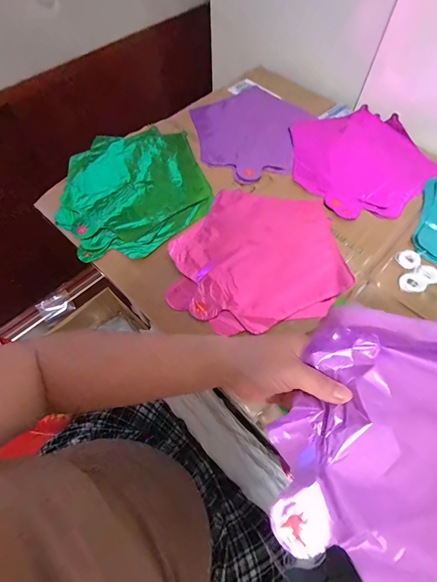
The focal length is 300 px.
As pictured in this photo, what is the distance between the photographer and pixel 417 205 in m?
0.49

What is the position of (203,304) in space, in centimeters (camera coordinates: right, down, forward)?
(-2.0, 1.8, 40.0)

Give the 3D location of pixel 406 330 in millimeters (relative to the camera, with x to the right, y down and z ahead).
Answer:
(146, 31, 236)

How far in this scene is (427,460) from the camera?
0.809 ft

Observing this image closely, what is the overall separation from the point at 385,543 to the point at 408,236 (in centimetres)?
39.3

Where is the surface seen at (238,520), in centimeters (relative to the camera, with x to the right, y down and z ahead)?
(3.1, 36.3, 48.2)

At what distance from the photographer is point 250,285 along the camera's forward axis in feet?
1.38

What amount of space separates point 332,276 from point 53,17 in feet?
2.53

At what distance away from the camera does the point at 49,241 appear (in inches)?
17.15

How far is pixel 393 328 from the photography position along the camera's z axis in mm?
239

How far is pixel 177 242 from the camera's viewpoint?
44.1 cm

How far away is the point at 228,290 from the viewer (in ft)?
1.36

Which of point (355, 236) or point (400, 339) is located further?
point (355, 236)

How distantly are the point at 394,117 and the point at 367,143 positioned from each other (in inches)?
2.98

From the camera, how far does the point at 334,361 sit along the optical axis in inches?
10.61

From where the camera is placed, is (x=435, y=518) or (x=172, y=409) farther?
(x=172, y=409)

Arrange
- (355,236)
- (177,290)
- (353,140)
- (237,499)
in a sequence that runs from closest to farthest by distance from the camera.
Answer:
1. (177,290)
2. (355,236)
3. (237,499)
4. (353,140)

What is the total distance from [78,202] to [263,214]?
300mm

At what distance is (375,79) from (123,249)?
56.6 centimetres

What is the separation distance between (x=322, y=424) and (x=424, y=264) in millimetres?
301

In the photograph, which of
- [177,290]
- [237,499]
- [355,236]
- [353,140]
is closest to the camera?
[177,290]

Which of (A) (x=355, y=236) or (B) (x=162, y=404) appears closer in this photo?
(A) (x=355, y=236)

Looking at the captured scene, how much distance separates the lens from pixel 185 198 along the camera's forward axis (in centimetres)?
49.4
